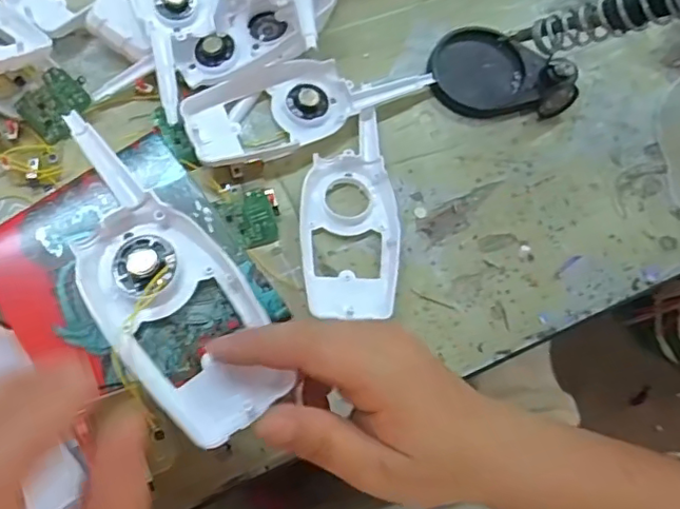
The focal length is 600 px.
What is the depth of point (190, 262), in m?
0.258
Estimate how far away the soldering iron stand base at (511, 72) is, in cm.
40.7
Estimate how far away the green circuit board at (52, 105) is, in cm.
39.3
